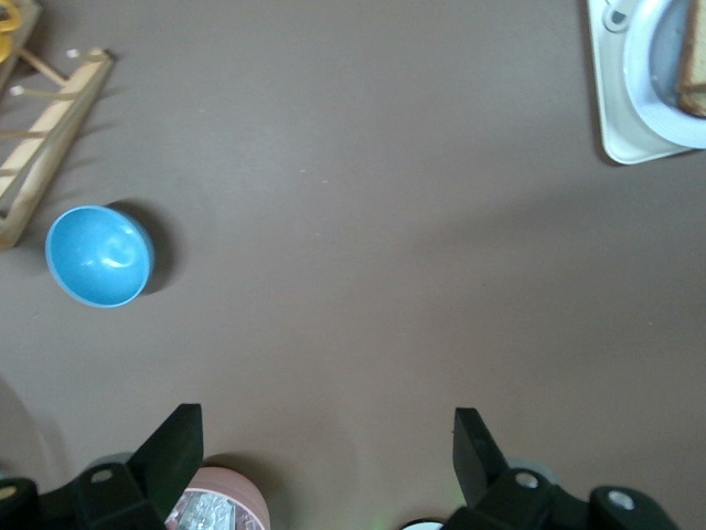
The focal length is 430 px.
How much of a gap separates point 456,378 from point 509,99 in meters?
0.386

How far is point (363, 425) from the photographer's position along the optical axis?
65.6cm

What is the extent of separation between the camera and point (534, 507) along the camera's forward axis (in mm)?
95

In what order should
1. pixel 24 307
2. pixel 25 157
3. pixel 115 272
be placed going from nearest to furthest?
1. pixel 25 157
2. pixel 115 272
3. pixel 24 307

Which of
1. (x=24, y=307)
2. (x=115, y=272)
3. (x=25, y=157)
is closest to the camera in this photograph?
(x=25, y=157)

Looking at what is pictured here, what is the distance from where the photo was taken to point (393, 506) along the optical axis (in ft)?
2.269

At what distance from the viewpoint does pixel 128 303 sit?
0.621 meters

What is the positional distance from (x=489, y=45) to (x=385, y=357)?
0.430 metres

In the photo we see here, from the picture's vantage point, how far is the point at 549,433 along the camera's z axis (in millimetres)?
645

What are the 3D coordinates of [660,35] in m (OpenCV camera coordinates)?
(0.349, -0.269, 0.488)

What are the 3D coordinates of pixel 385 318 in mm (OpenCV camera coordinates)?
(41, 69, 609)

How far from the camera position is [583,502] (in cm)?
10.5

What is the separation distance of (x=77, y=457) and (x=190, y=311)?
336 millimetres

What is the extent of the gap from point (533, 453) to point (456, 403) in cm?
15.0

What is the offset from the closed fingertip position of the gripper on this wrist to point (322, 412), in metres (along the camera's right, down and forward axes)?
(-0.041, 0.156, 0.489)

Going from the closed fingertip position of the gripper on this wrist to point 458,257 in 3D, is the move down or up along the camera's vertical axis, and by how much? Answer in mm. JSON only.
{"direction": "up", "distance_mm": 78}

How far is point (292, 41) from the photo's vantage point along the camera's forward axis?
1.709 feet

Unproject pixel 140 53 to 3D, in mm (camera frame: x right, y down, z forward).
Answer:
(-271, -271, 532)

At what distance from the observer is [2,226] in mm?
576

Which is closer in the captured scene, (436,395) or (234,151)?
(234,151)

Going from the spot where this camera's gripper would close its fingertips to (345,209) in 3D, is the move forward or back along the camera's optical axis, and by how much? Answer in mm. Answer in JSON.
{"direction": "forward", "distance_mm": 407}

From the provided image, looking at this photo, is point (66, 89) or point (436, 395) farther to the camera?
point (436, 395)

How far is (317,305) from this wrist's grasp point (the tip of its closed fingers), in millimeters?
447

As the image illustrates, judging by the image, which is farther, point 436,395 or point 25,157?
point 436,395

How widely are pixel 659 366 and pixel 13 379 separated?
0.973 m

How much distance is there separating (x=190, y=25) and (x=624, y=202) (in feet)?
1.955

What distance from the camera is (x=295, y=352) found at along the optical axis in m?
0.629
